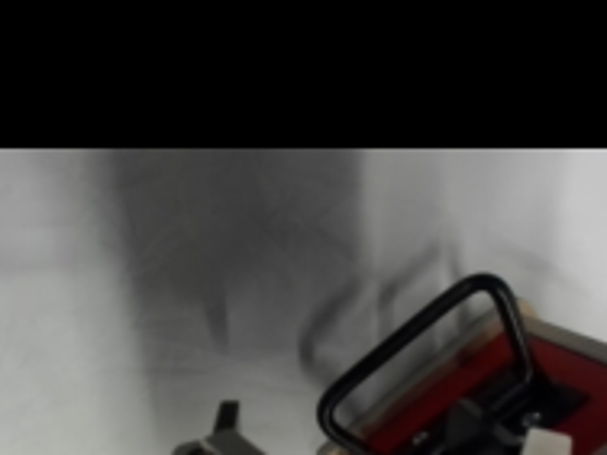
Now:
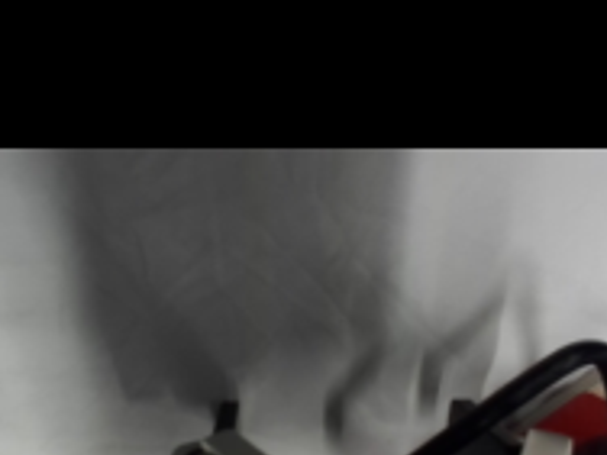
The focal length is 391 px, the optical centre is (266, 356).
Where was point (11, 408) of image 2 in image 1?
[43, 334]
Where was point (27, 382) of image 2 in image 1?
[54, 313]
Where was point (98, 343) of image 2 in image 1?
[103, 282]
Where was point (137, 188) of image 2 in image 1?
[124, 166]
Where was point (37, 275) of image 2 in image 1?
[58, 233]
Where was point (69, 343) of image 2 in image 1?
[82, 283]
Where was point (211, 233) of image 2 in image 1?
[179, 196]
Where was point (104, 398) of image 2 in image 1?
[110, 326]
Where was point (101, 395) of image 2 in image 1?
[108, 323]
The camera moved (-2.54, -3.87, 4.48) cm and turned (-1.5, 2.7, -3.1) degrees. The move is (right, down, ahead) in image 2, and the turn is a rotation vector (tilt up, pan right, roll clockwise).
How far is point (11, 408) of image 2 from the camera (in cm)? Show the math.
In image 1: (43, 334)
Lens distortion: small
Corrected for the turn = (43, 334) rotated by (1.5, -2.7, 3.1) degrees = (19, 310)
Disparity in y = 310 - 408 = -98 px
Pixels from centre = 310 - 356 = -46 px
Depth = (focal length * move down - pixels from centre * move ahead) / disparity = (391 * (-3.87) - (-46) * 4.48) / (-98) = (-1513.17 - (-206.08)) / (-98) = -1307.09 / (-98) = 13.3 cm
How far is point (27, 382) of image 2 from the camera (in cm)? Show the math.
In image 1: (54, 313)
Lens distortion: small
Corrected for the turn = (54, 313) rotated by (1.5, -2.7, 3.1) degrees = (32, 289)
Disparity in y = 289 - 382 = -93 px
Pixels from centre = 289 - 356 = -67 px
Depth = (focal length * move down - pixels from centre * move ahead) / disparity = (391 * (-3.87) - (-67) * 4.48) / (-93) = (-1513.17 - (-300.16)) / (-93) = -1213.01 / (-93) = 13.0 cm
